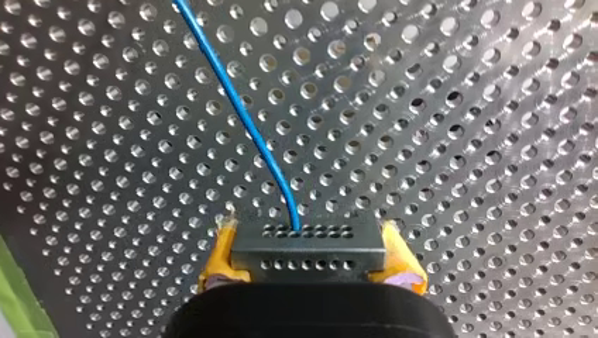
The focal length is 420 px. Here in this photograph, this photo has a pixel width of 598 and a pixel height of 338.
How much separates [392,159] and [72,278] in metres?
0.273

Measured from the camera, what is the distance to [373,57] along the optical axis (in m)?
0.236

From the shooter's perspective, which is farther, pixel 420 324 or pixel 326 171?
pixel 326 171

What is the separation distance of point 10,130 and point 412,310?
30.4 centimetres

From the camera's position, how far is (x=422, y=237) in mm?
287

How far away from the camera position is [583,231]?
271 mm

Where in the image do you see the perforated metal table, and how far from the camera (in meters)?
[459,106], 0.244 meters

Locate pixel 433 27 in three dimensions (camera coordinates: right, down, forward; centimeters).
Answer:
(7.0, -8.1, 22.6)

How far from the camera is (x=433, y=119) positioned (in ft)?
0.824

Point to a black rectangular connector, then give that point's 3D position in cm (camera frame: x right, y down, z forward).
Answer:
(308,244), at (0.2, 1.7, 11.5)

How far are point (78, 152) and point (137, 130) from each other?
0.049m

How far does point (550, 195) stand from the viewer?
0.262 meters

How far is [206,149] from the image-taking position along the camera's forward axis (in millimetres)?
275

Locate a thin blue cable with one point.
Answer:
(246, 120)

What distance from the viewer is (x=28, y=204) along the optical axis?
31.4 cm

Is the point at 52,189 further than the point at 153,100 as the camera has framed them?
Yes

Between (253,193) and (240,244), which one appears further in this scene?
(253,193)

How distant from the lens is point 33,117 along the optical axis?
28.0 centimetres

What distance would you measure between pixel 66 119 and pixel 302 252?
23.2 cm

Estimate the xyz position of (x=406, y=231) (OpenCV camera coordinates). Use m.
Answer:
(0.072, 0.034, 0.286)
